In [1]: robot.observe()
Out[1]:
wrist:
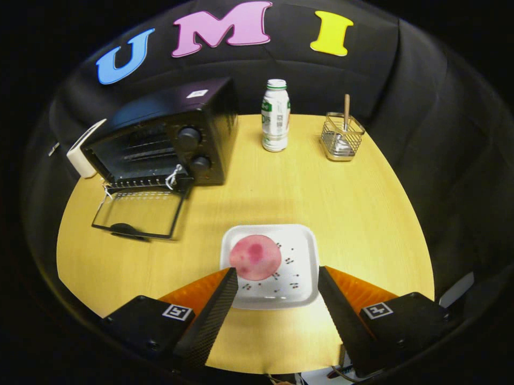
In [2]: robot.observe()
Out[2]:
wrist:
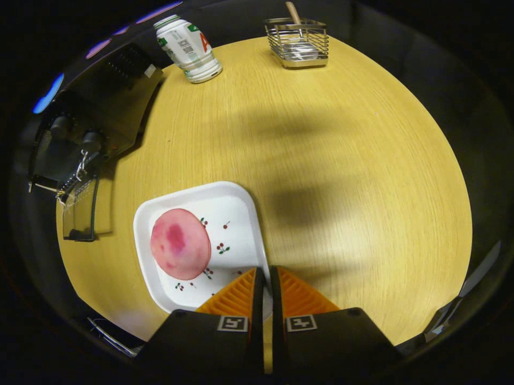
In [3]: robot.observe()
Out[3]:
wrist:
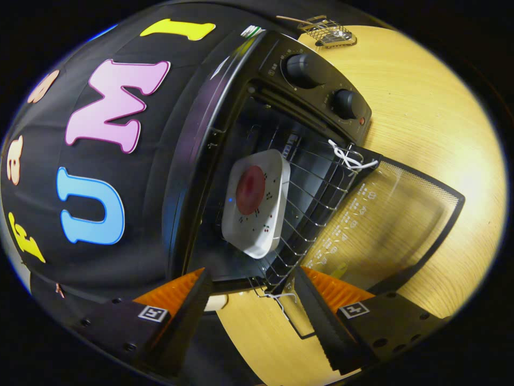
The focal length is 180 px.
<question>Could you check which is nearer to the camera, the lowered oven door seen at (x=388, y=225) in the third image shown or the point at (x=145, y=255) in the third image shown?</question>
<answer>the lowered oven door seen at (x=388, y=225) in the third image shown</answer>
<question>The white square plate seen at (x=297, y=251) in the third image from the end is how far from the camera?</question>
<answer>approx. 268 mm</answer>
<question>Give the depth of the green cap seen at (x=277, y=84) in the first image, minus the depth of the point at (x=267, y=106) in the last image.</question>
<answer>163 mm</answer>
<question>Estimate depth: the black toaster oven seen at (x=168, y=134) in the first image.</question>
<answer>approx. 241 mm</answer>
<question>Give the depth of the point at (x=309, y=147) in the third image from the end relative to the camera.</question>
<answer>approx. 432 mm</answer>
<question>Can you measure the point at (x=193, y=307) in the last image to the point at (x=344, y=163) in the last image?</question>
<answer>approx. 200 mm</answer>
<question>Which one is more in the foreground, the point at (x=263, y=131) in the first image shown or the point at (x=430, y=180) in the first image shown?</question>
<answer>the point at (x=263, y=131) in the first image shown</answer>
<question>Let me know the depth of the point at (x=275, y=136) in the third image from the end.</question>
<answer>approx. 394 mm</answer>
